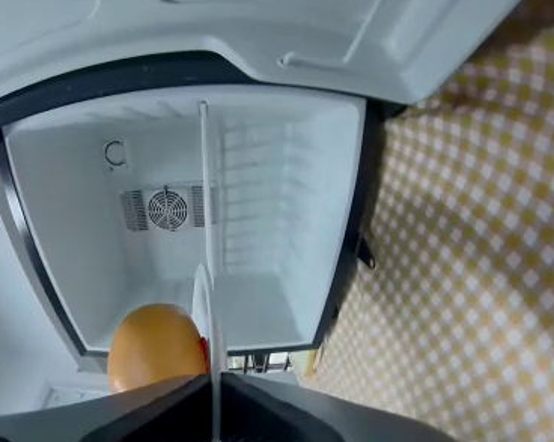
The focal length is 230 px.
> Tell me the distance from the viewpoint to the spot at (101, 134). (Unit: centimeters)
33.4 cm, roughly.
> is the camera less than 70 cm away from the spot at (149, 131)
Yes.
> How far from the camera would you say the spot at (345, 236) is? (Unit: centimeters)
32.1 cm or so.
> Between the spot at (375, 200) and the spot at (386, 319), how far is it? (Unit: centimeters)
Approximately 16.3 cm.
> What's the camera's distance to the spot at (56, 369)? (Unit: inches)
42.5 in.
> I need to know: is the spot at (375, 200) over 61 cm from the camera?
No.
